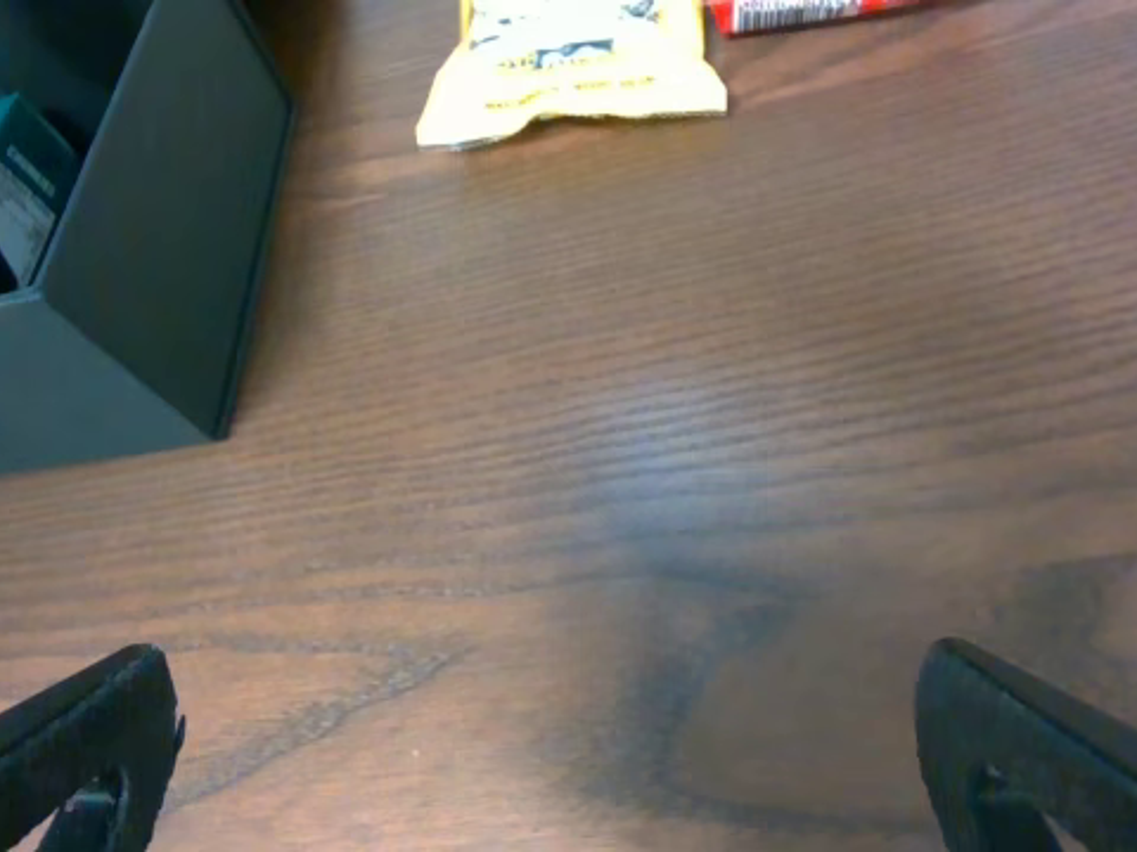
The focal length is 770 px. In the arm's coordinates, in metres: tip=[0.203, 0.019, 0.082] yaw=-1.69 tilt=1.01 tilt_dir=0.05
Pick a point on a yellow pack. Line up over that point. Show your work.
Yellow pack: at (557, 57)
Where the gripper would land: (639, 794)
Offset right in the image: about -0.010 m
Offset up in the image: about 0.236 m
Image right, in the arm's axes = (cos(yaw), sin(yaw)) = (cos(-1.69), sin(-1.69)) = (-0.119, -0.993)
Image up, in the arm's axes = (-sin(yaw), cos(yaw)) = (0.993, -0.119)
Move = offset right * image right + offset up * image up = -0.010 * (-0.119, -0.993) + 0.236 * (0.993, -0.119) = (0.236, -0.018) m
Goal = tip + move = (0.203, 0.019) + (0.236, -0.018) = (0.439, 0.001) m
Distance to move = sqrt(0.236^2 + (-0.018)^2) = 0.237 m
Already lined up (within 0.02 m)? 0.237 >= 0.02, so no
